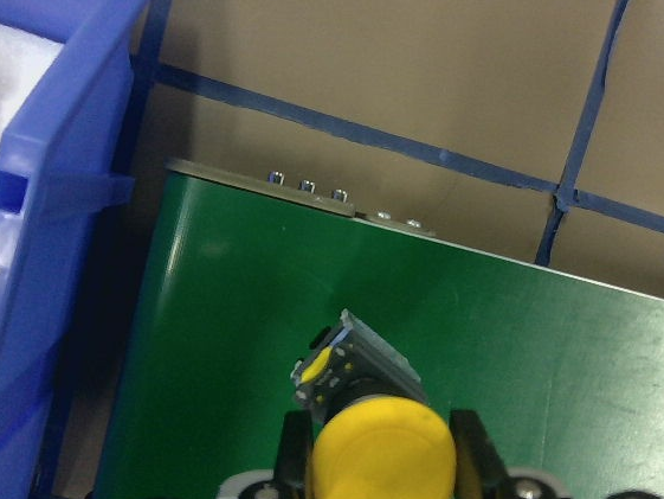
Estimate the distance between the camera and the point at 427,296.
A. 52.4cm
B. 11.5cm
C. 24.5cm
C
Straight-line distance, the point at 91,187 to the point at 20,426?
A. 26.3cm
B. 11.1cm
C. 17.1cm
B
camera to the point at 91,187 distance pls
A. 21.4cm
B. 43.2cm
A
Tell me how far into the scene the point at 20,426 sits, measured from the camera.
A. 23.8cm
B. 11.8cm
A
